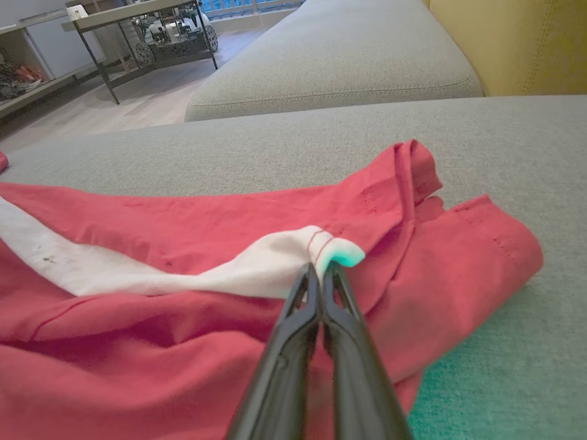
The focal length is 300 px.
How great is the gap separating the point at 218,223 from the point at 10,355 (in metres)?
0.099

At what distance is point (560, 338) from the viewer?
117 millimetres

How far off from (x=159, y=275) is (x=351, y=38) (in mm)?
731

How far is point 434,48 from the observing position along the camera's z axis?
0.585m

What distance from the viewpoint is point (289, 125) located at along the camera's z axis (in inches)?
12.50

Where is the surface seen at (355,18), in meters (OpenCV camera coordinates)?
(0.180, -0.586, 0.864)

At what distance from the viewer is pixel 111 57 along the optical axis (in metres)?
2.586

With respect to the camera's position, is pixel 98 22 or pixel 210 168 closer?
pixel 210 168

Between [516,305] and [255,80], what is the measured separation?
576mm

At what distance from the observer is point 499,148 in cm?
22.1

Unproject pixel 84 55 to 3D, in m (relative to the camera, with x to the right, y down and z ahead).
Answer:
(-1.533, -1.208, 2.292)

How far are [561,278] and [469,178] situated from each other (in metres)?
0.086

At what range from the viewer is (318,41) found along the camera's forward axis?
0.700 m

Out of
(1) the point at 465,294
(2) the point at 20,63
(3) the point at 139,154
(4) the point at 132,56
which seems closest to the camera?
(1) the point at 465,294

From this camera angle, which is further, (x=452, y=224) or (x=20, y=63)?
(x=20, y=63)

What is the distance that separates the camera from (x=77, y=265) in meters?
0.154

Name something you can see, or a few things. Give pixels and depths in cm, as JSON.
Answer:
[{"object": "hem", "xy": [328, 250], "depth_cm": 9.9}]

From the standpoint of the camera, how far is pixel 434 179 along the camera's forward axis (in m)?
0.147
